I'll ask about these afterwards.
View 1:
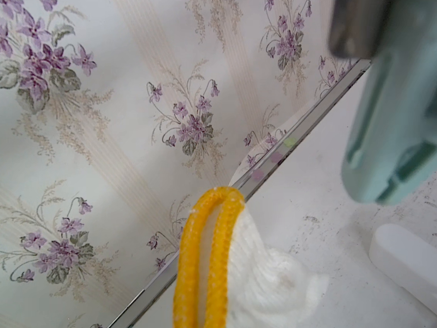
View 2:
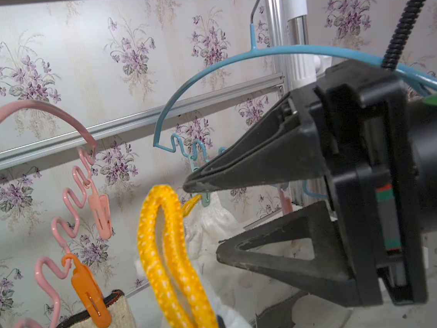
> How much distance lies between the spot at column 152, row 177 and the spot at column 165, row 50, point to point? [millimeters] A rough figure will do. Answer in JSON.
{"estimate_mm": 310}
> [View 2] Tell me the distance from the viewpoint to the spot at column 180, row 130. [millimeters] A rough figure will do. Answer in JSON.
{"estimate_mm": 720}
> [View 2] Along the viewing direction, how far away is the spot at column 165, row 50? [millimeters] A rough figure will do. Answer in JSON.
{"estimate_mm": 677}
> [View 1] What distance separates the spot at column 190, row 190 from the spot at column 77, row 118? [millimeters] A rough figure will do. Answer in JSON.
{"estimate_mm": 192}
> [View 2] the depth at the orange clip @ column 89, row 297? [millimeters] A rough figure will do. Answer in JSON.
{"estimate_mm": 226}
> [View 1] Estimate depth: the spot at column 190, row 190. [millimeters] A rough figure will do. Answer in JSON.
{"estimate_mm": 412}
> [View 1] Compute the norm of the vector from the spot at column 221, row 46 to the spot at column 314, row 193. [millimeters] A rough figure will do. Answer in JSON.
{"estimate_mm": 236}
